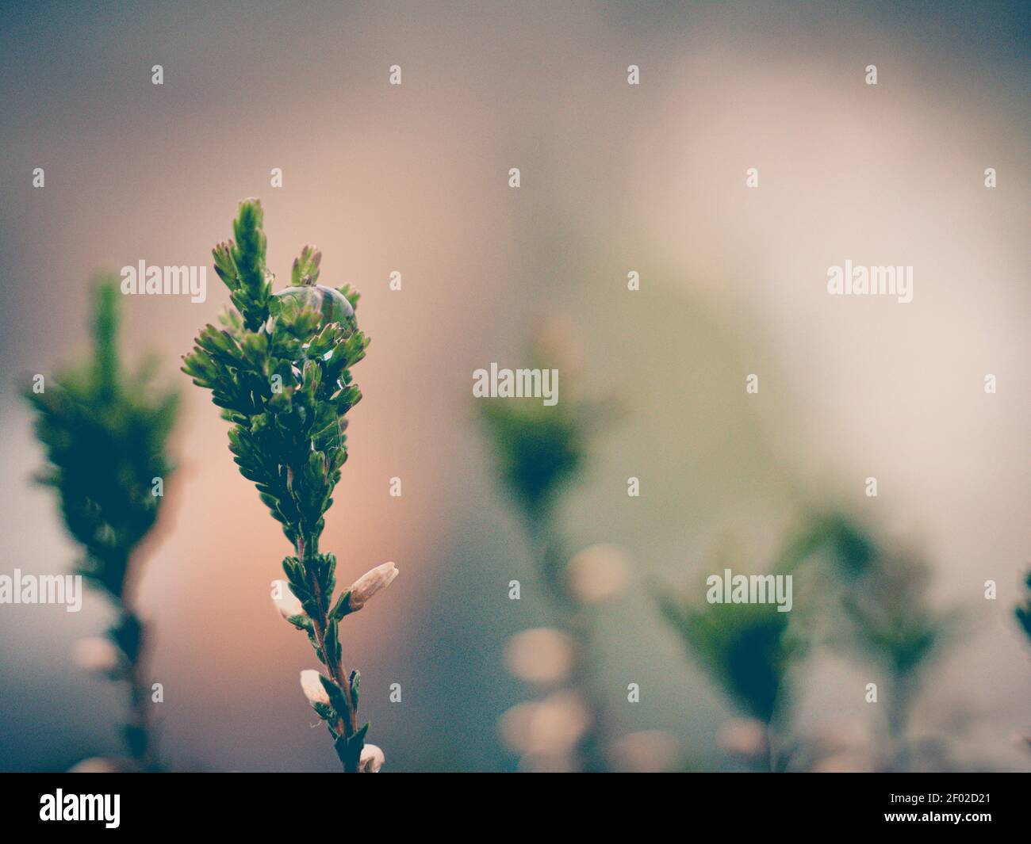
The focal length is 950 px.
So how far away from us is the blurred green plant in background at (110,491) in this picture?
A) 0.12m
B) 0.08m
C) 0.06m
B
Find the depth of the heather sprig at (294,442).
A) 0.03m
B) 0.04m
C) 0.07m
D) 0.05m
C
Estimate the camera's range to the pale flower bud at (542,655).
A) 0.16m
B) 0.10m
C) 0.06m
D) 0.03m
B
How much is the distance from the heather sprig at (294,442) to the blurred green plant in background at (110,491)? A rough figure will do.
0.02m
